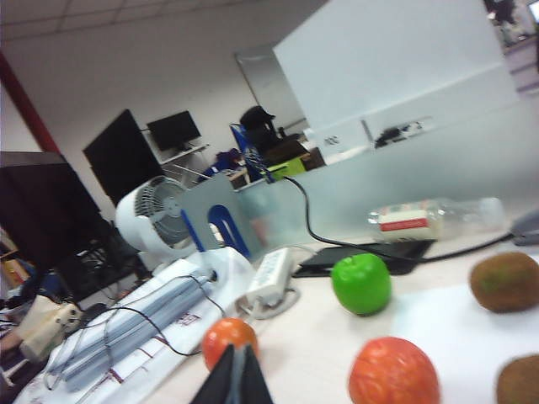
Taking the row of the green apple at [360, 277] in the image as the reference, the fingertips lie below it.
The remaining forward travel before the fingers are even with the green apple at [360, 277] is 30.9 centimetres.
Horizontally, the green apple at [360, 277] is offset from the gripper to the right.
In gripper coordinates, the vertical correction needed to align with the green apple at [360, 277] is 26.0 centimetres down.
